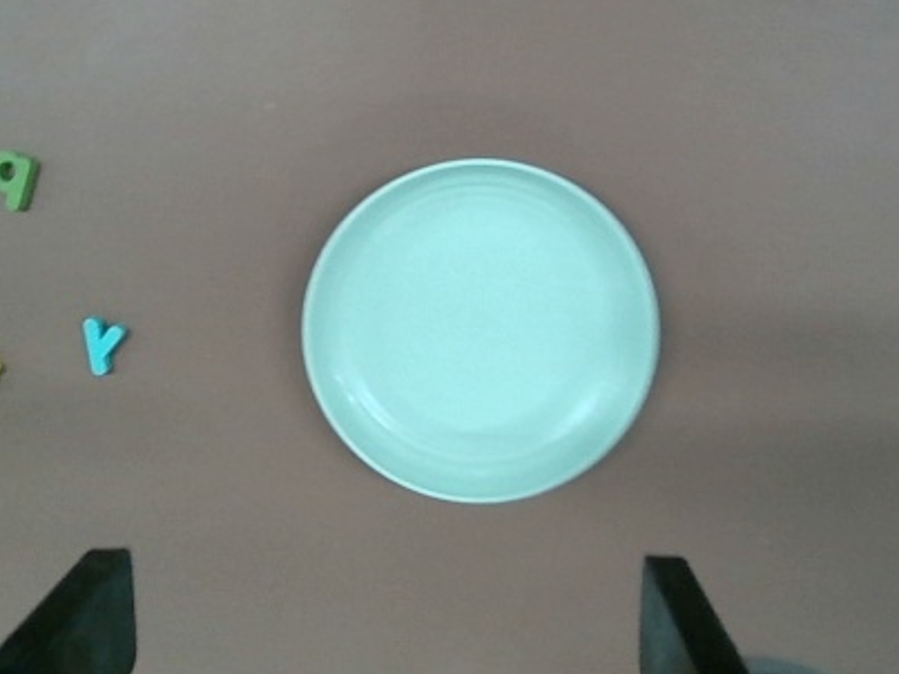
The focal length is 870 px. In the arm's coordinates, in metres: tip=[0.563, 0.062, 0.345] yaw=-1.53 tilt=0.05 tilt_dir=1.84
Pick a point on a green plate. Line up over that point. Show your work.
Green plate: pixel (482, 326)
Spot straight below the gripper: (454, 288)
Offset right in the image ≈ 0.017 m
Offset up in the image ≈ -0.023 m
Image right, in the arm's axes = (cos(yaw), sin(yaw)) = (cos(-1.53), sin(-1.53)) = (0.041, -0.999)
Image up, in the arm's axes = (-sin(yaw), cos(yaw)) = (0.999, 0.041)
Move = offset right × image right + offset up × image up = 0.017 × (0.041, -0.999) + (-0.023) × (0.999, 0.041) = (-0.022, -0.018) m
Goal = tip + move = (0.563, 0.062) + (-0.022, -0.018) = (0.541, 0.044) m
Distance to move = √((-0.022)² + (-0.018)²) = 0.028 m
Lined up already (within 0.02 m)? 0.028 ≥ 0.02, so no
